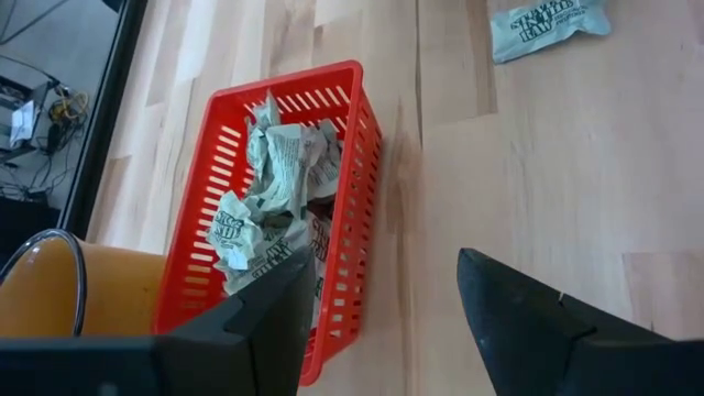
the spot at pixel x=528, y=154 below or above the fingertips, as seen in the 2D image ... Above.
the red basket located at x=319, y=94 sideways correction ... 3.1cm to the left.
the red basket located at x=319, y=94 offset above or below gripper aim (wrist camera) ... 4.3cm up.
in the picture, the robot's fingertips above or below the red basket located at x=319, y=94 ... Below.
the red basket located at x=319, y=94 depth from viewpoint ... 20.3cm.
